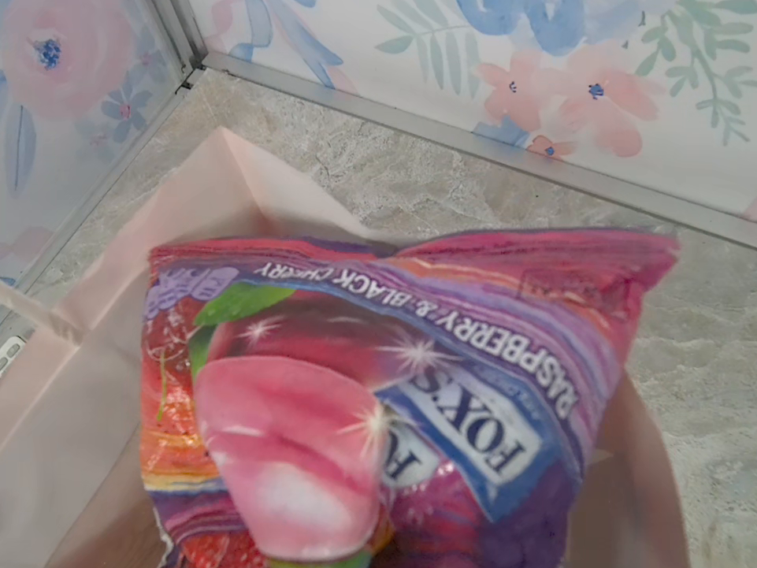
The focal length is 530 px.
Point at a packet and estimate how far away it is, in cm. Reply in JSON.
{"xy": [481, 331], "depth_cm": 9.2}
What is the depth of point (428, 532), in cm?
8.7
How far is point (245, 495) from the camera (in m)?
0.09
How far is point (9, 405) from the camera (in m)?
0.15
